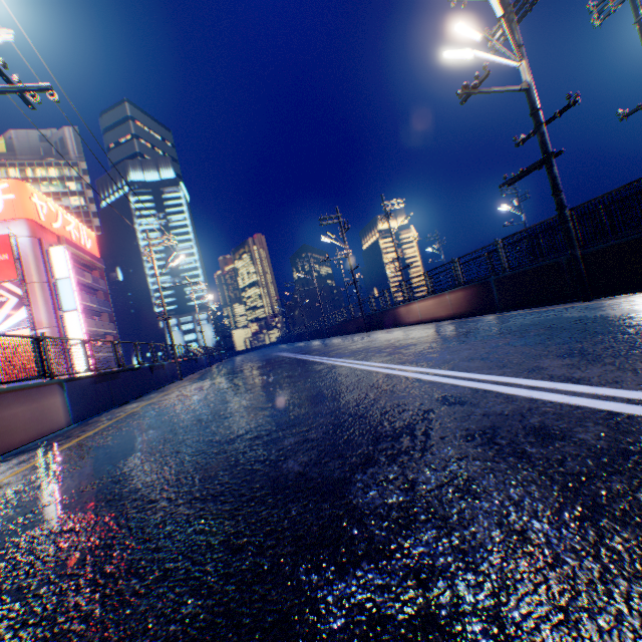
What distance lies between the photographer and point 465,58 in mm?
9211

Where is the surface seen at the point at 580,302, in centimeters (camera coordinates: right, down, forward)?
(705, -50, 873)

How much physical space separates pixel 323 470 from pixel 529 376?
7.51 ft

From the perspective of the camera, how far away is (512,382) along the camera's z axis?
3.08 meters

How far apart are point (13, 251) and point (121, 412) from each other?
32.0 m

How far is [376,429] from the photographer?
8.84 ft

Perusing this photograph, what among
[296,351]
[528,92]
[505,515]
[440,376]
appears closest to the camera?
[505,515]

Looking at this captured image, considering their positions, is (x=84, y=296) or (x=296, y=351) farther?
(x=84, y=296)

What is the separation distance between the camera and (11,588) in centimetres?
167

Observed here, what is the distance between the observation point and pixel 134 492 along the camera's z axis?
2627 mm

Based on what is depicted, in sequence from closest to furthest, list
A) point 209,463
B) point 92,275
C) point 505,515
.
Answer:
point 505,515
point 209,463
point 92,275

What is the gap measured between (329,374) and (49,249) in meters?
39.9

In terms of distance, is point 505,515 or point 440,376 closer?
point 505,515

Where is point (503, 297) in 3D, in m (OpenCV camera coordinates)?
(6.68, -0.87, 11.78)

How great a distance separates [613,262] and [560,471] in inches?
370

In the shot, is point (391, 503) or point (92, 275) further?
point (92, 275)

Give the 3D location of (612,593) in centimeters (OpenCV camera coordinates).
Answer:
(82, 77, 90)

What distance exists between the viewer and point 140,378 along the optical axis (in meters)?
14.8

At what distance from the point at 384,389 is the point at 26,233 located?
40.9m

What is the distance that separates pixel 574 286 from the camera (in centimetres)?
923

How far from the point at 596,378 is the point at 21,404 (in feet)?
32.8

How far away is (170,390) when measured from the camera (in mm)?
13648

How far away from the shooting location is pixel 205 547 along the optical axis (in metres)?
1.61
